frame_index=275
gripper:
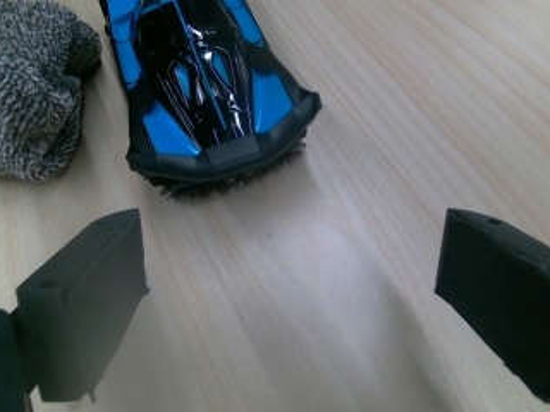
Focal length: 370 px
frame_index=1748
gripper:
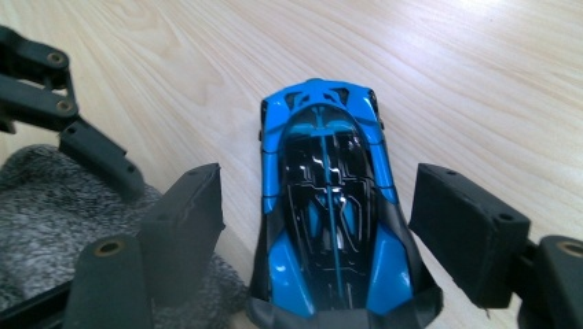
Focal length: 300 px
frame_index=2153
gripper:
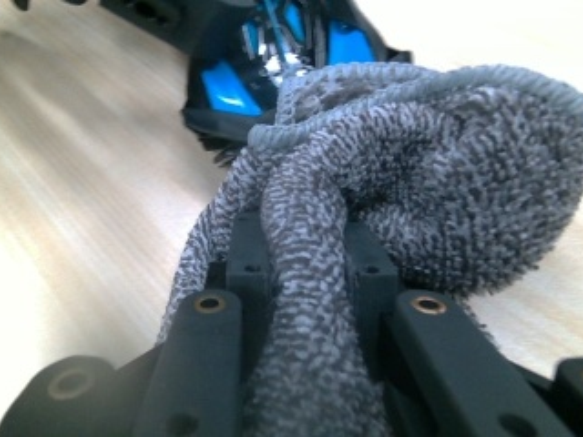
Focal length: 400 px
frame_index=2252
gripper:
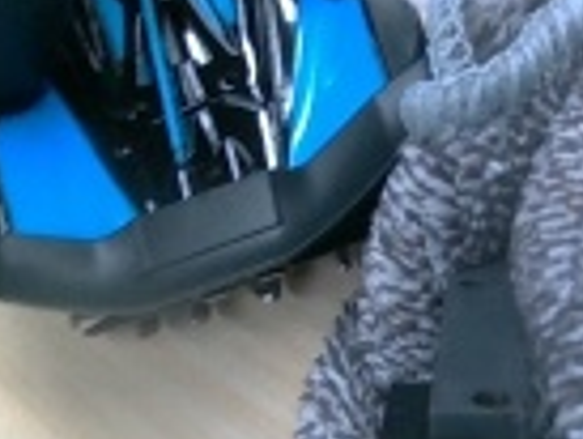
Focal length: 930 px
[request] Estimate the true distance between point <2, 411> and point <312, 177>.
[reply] 6.7 centimeters
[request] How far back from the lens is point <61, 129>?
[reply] 13.5 centimeters
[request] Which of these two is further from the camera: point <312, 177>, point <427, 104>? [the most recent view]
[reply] Point <312, 177>
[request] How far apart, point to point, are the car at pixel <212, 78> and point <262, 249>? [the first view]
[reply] 6.7 centimeters
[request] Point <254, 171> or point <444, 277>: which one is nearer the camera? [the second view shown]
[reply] Point <444, 277>
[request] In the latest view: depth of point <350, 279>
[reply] 14.2 centimeters
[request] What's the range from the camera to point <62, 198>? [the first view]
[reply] 15.5 centimeters
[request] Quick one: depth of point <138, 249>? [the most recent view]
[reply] 11.6 centimeters
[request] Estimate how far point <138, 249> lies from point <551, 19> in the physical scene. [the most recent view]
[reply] 5.6 centimeters
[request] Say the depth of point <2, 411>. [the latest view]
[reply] 15.0 centimeters
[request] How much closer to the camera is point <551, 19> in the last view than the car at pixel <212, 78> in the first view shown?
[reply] 5.2 centimeters
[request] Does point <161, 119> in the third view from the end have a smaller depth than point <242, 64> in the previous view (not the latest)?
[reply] No
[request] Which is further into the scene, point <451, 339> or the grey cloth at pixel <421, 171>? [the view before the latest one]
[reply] The grey cloth at pixel <421, 171>
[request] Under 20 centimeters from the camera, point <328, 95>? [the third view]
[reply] Yes
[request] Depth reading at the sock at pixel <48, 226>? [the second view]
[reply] 11.9 centimeters
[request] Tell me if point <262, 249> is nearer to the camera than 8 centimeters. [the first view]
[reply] No
